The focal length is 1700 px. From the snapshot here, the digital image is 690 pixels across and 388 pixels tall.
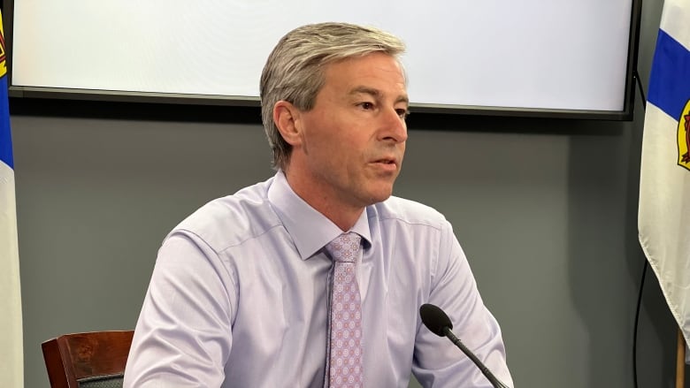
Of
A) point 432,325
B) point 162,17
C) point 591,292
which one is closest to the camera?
point 432,325

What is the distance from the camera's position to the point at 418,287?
3.40 m

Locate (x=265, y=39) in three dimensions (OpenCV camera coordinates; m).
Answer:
(-0.24, -0.47, 5.10)

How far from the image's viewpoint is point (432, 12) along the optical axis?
5383mm

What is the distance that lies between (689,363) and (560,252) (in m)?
0.64

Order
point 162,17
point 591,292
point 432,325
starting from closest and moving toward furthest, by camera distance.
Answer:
point 432,325
point 162,17
point 591,292

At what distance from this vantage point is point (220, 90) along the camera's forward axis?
5059 mm

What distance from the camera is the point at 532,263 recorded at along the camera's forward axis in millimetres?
5988

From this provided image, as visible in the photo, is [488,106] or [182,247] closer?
[182,247]

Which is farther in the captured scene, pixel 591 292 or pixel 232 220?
pixel 591 292

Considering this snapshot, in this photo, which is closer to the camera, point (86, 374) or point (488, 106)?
point (86, 374)

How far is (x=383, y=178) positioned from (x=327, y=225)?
14 cm

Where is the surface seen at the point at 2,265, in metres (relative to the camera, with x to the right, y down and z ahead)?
(-0.84, 0.18, 4.17)

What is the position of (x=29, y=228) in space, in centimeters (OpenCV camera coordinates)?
(-94, 10, 505)

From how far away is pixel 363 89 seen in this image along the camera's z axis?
10.7 ft

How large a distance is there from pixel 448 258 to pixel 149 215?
185 cm

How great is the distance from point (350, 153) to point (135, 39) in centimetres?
179

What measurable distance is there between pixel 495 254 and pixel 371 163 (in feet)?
8.86

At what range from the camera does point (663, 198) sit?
547cm

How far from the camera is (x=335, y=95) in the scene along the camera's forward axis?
3.29 metres

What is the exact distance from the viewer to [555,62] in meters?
5.65

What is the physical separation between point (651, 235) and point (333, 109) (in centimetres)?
251

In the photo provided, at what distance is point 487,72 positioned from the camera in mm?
5520
